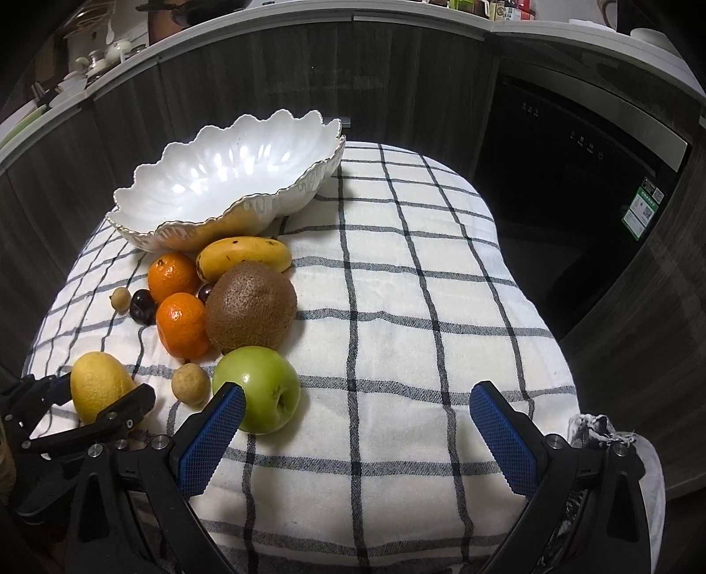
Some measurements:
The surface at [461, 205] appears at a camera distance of 29.0cm.
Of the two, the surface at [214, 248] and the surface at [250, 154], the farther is the surface at [250, 154].
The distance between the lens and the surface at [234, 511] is 11.1cm.
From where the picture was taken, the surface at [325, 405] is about 15.7cm away.
